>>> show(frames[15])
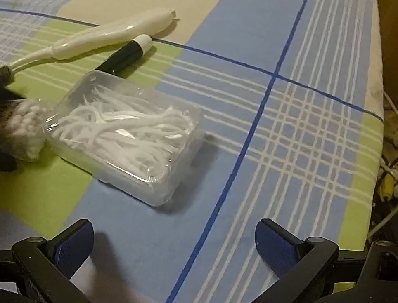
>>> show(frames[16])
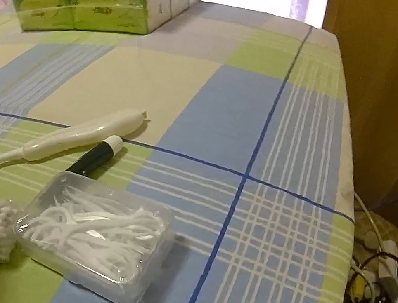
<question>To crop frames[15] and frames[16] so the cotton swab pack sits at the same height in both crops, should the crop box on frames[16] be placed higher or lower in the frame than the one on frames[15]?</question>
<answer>lower</answer>
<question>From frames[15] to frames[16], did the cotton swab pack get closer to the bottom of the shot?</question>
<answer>yes</answer>
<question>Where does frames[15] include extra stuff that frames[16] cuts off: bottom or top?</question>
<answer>bottom</answer>
